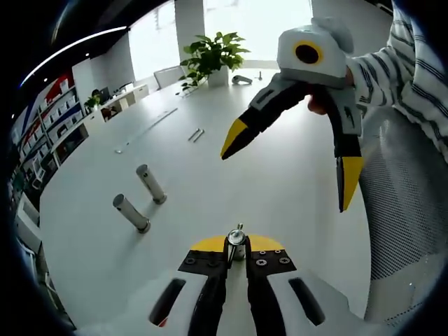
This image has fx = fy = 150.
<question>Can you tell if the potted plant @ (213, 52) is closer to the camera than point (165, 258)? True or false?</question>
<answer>false</answer>
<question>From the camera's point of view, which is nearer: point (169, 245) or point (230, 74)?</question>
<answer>point (169, 245)</answer>
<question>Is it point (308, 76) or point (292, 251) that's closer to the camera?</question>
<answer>point (308, 76)</answer>
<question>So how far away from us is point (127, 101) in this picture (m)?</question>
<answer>2.223 m</answer>
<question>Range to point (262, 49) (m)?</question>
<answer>1.726 m</answer>
